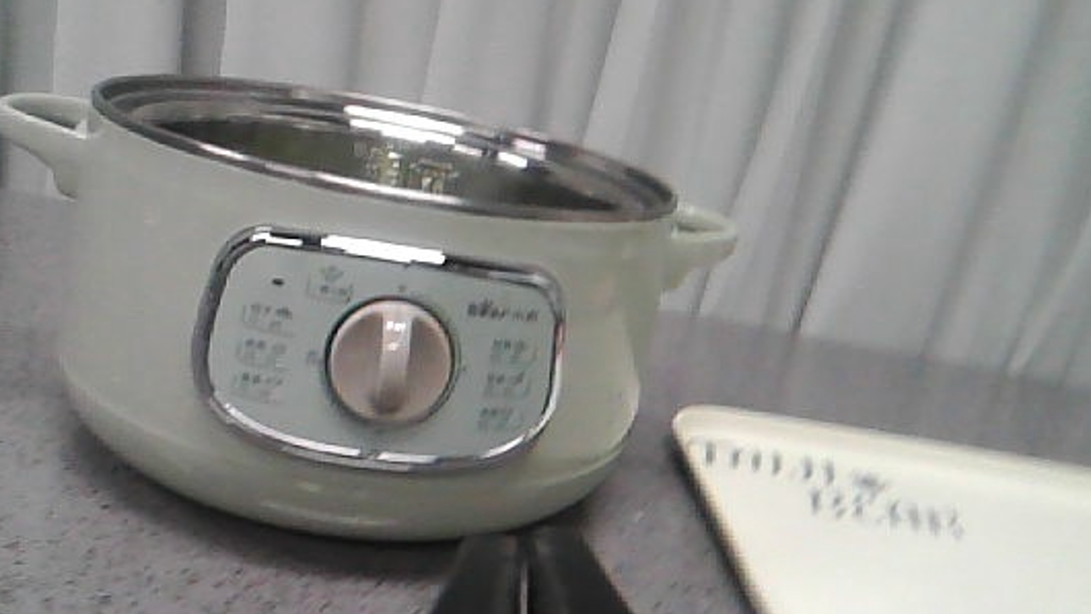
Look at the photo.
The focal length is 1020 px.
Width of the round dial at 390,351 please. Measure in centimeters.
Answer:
About 3.8 cm.
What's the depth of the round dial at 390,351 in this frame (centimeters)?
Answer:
About 30.9 cm.
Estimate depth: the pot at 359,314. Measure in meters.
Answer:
About 0.313 m.
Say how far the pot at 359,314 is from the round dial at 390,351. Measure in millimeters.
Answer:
About 15 mm.
